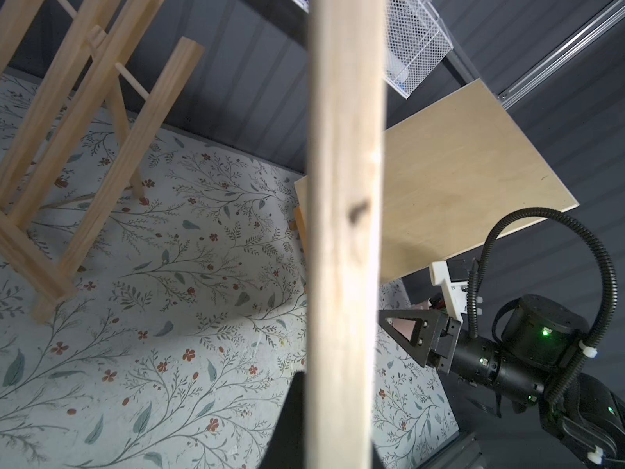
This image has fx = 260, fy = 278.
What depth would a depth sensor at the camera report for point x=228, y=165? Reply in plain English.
Roughly 0.623 m.
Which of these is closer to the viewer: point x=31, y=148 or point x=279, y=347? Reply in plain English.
Should be point x=31, y=148.
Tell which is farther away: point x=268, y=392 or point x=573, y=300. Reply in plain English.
Point x=573, y=300, by depth.
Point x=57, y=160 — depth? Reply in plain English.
Somewhere near 0.261 m.
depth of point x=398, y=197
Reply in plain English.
Close to 0.540 m.
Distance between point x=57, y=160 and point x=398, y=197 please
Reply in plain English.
0.509 m
